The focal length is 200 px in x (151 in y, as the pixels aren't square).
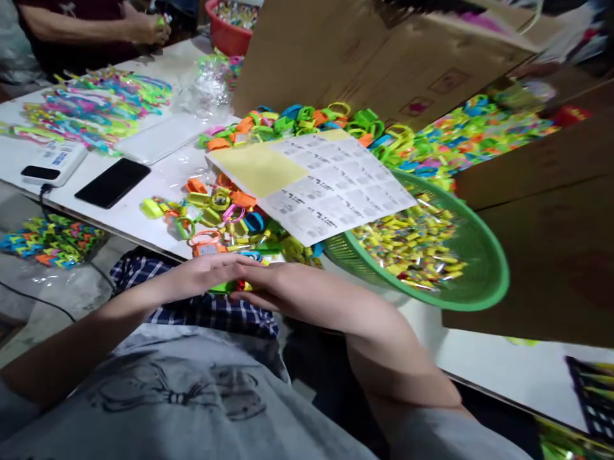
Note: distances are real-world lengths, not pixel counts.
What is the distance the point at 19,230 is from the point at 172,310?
0.815 meters

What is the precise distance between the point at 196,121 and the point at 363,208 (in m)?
0.526

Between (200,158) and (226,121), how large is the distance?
8.97 inches

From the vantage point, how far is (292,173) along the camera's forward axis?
44.1 centimetres

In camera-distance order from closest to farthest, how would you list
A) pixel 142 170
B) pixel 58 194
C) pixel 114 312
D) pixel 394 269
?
pixel 114 312 → pixel 58 194 → pixel 142 170 → pixel 394 269

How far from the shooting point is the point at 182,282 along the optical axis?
16.6 cm

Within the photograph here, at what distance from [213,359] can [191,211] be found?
33.1 centimetres

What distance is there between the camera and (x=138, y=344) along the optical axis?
0.251 m

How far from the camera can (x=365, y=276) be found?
445mm

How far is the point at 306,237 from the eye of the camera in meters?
0.359

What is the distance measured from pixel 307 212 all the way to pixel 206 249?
7.99 inches

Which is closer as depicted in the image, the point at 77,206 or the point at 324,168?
the point at 77,206

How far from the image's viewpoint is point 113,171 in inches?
11.85

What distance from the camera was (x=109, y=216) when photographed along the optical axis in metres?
0.270

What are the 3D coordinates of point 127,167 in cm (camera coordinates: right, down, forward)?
(-36.8, -18.7, 32.4)

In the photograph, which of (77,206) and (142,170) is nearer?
(77,206)

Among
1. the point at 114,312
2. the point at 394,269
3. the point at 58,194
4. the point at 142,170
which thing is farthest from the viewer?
the point at 394,269

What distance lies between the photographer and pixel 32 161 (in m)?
0.202

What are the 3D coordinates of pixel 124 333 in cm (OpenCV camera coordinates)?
(-19.3, 15.9, 16.6)

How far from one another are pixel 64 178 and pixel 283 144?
485 mm

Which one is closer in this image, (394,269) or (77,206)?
(77,206)

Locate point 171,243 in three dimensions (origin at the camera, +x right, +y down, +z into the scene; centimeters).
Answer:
(-24.2, 3.7, 32.0)

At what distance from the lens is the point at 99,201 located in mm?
266
